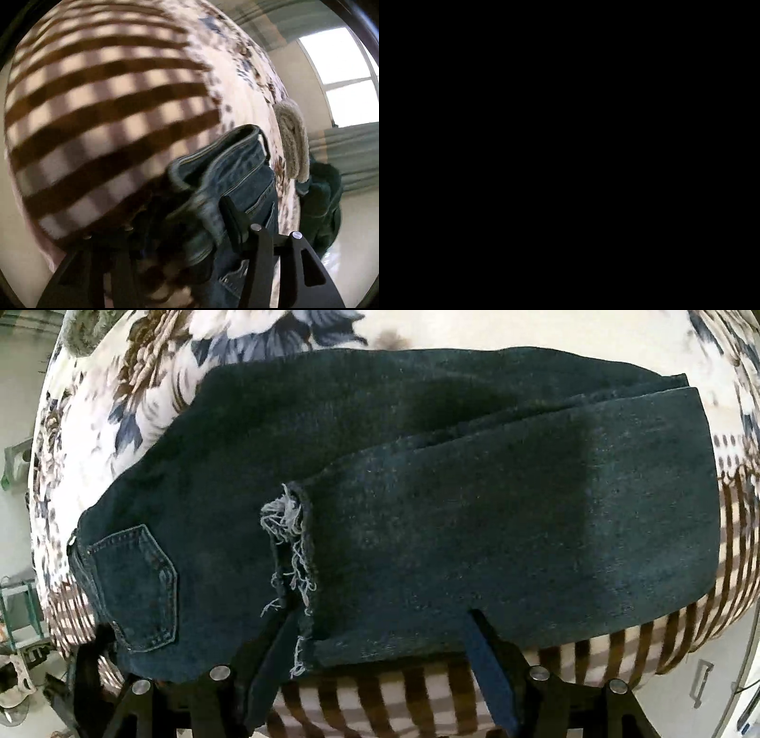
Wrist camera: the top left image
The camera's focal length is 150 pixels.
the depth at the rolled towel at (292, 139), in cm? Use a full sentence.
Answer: From where the picture was taken, the rolled towel at (292, 139) is about 39.6 cm away.
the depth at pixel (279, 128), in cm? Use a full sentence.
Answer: From where the picture was taken, pixel (279, 128) is about 41.1 cm away.
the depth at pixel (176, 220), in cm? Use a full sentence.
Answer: From where the picture was taken, pixel (176, 220) is about 8.5 cm away.
